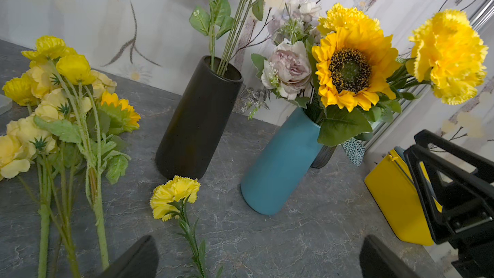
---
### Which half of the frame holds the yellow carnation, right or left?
Right

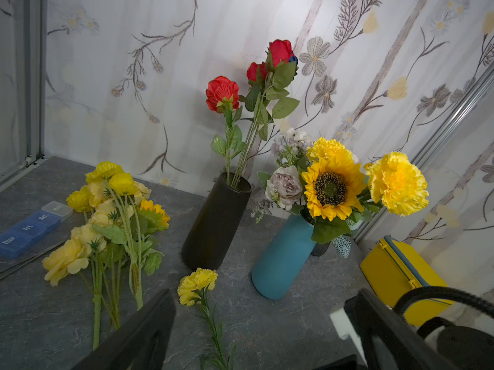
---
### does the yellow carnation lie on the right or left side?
Right

